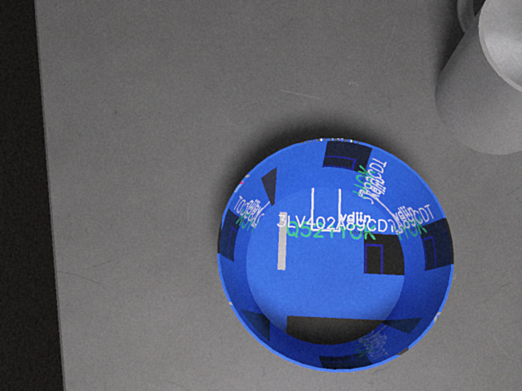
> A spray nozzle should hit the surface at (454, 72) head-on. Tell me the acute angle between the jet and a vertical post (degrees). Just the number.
90
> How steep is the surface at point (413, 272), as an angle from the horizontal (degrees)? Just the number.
73
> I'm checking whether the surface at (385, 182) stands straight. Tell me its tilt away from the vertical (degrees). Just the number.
15
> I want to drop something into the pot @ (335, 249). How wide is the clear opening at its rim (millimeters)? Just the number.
124
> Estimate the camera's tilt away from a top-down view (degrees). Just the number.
15
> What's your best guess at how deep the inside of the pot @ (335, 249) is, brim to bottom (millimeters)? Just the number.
50
